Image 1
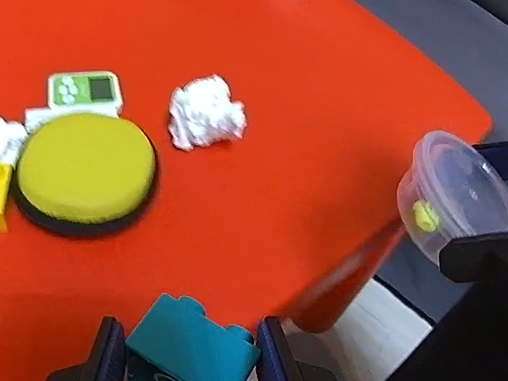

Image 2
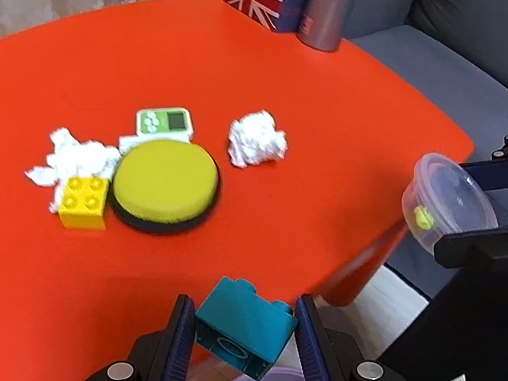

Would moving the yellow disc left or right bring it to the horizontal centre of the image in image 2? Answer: right
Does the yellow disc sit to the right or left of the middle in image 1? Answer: left
